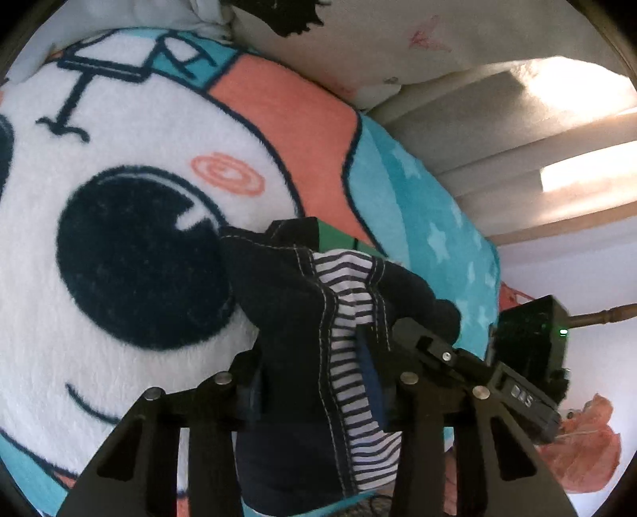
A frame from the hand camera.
Kindly provide the distance between the plush blanket located at <139, 158> and the spot at <492, 369>. Use cm. 22.1 centimeters.
With the plush blanket located at <139, 158> as zero, what's the depth of the spot at <486, 230>, in cm? 37.2 centimeters.
I want the one farther from the camera, the spot at <229, 115> or the spot at <493, 358>. The spot at <493, 358>.
What depth would a depth sensor at the camera report for the spot at <285, 250>, in cm? 11.3 centimeters.
